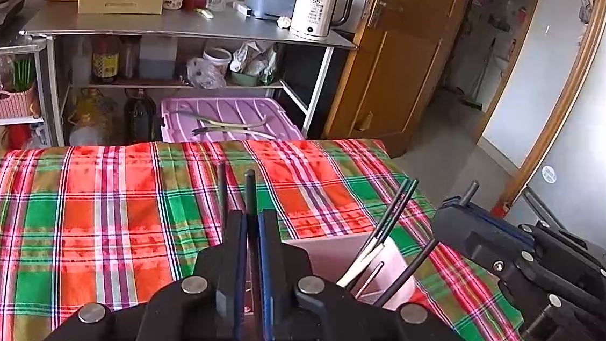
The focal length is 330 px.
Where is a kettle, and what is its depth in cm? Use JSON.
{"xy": [320, 6], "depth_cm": 109.8}
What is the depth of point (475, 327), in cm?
31.1
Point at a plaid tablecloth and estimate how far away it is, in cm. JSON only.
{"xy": [71, 216], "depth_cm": 35.9}
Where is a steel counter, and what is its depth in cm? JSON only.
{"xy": [194, 28], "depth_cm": 104.2}
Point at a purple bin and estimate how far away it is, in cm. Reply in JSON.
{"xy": [229, 119], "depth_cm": 134.2}
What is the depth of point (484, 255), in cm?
10.8
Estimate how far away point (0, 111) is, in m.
0.86
